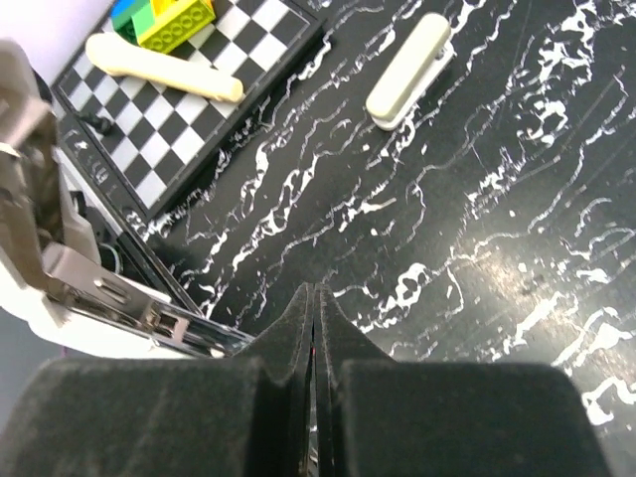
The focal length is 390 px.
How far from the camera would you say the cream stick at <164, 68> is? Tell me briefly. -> Roughly 45.9 centimeters from the viewpoint.
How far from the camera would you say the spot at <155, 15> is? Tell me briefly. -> Roughly 47.1 centimeters from the viewpoint.
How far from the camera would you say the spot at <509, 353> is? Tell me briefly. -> Roughly 32.9 centimeters from the viewpoint.
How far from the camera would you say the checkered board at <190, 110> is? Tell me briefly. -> Roughly 47.1 centimeters from the viewpoint.
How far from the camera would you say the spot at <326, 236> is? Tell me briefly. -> Roughly 40.6 centimeters from the viewpoint.
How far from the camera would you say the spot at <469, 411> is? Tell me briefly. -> Roughly 3.1 centimeters from the viewpoint.
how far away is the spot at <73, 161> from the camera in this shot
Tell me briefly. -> The camera is 56.4 centimeters from the spot at <73, 161>.
